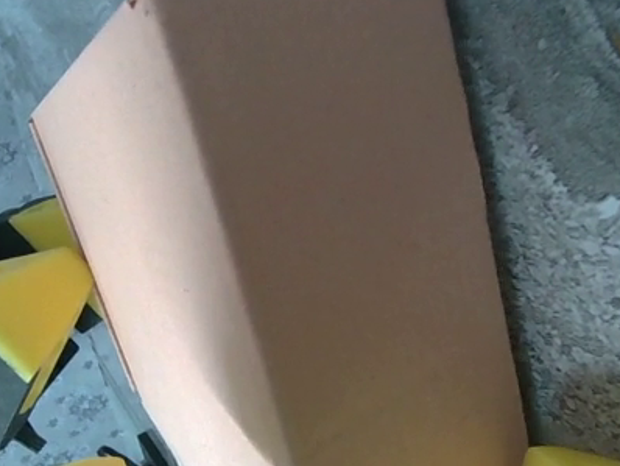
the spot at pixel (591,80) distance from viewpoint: 71 mm
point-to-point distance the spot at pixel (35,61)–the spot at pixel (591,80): 401 mm
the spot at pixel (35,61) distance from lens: 399 mm
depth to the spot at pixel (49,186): 591 mm
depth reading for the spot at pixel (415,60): 80 mm
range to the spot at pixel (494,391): 93 mm
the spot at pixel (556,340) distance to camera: 90 mm
